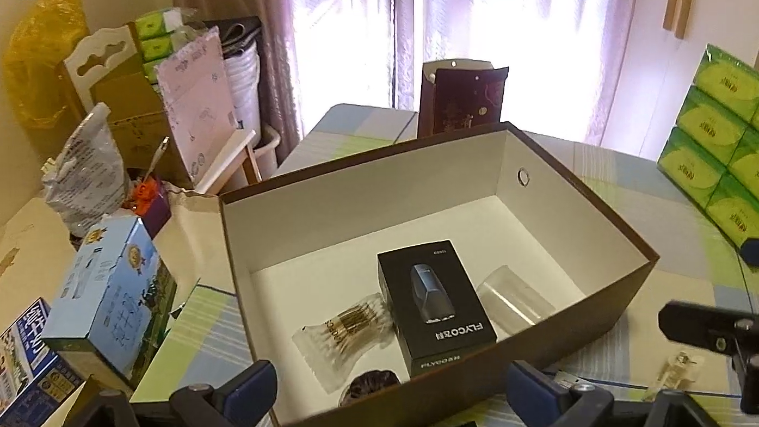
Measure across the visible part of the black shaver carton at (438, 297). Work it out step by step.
Real size ≈ 8.2 cm
Edges: (392, 317), (472, 284)
Size in pixels = sqrt((472 - 392)^2 + (317 - 284)^2) = 87 px
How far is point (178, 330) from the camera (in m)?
0.398
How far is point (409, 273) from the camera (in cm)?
38.8
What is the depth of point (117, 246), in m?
0.592
